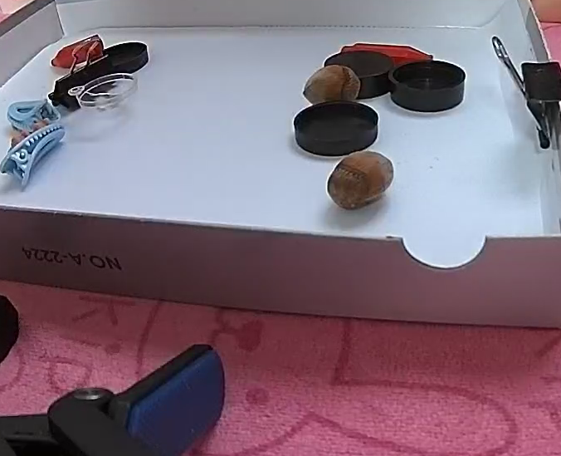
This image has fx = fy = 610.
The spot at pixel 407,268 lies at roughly 6.1 inches from the camera.
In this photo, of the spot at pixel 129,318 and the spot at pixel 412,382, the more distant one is the spot at pixel 129,318.
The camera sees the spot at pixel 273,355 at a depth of 6.7 inches.
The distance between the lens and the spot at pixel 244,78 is 11.8 inches.
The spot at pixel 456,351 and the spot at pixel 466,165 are 3.4 inches apart.
